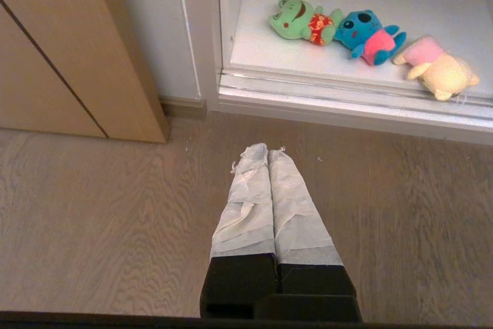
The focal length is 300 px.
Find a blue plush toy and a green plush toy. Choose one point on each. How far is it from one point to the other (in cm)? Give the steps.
Blue plush toy: pixel (363, 34), depth ≈ 80.4 cm
Green plush toy: pixel (298, 22), depth ≈ 82.2 cm
Offset across the image ≈ 17.9 cm
Depth offset = 82.2 − 80.4 = 1.8 cm
Straight-line distance = √(offset across the image² + depth offset²) = √(17.9² + 1.8²) = 18.0 cm
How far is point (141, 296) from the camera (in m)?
0.678
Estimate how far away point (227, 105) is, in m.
0.860
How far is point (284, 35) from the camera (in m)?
0.857
